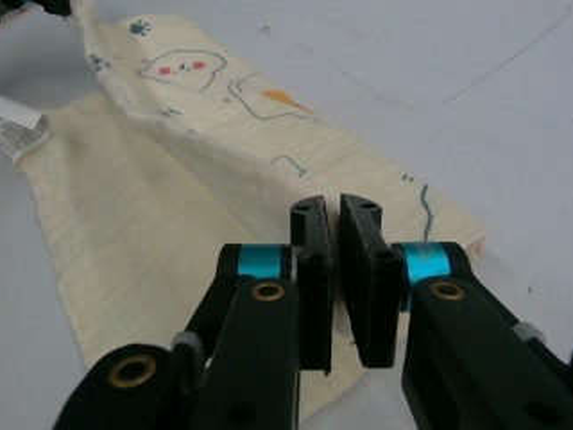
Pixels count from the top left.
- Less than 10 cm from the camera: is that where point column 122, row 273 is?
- no
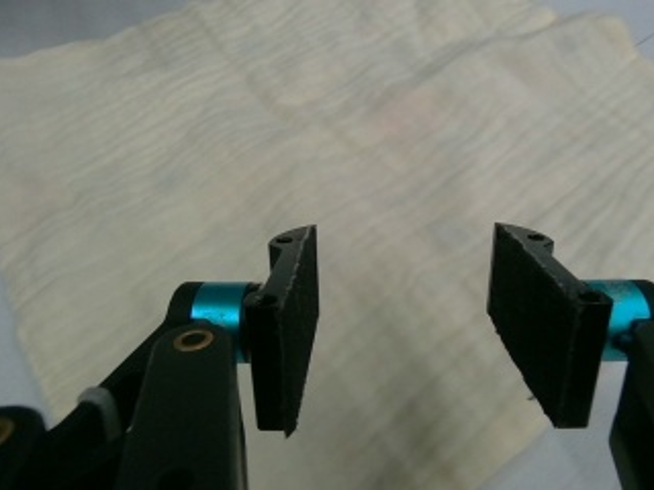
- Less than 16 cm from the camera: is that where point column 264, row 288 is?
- yes
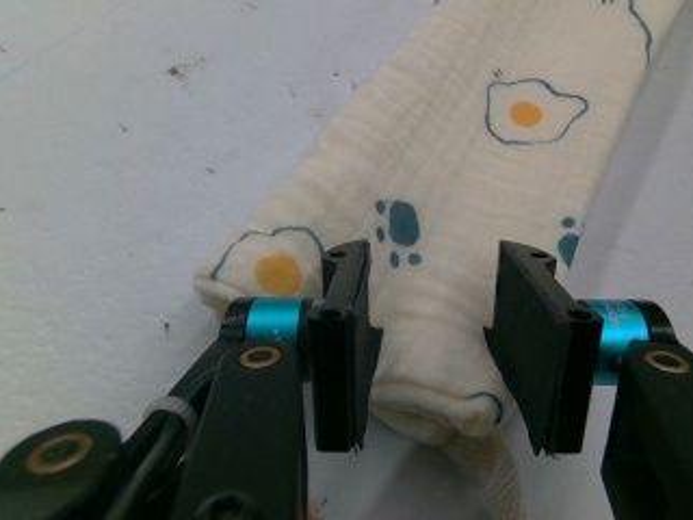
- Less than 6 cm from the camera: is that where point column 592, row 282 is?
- no
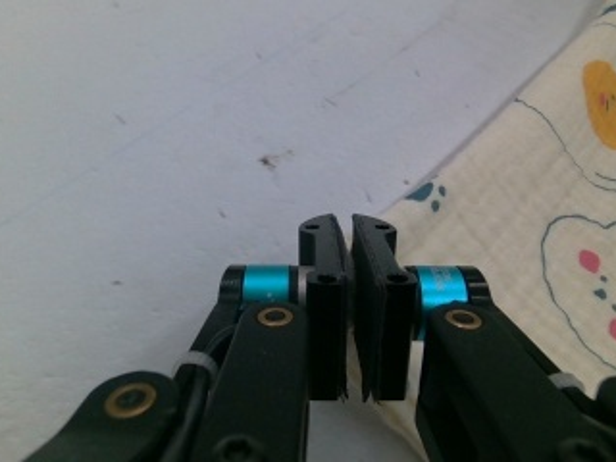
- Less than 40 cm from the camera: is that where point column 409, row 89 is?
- yes
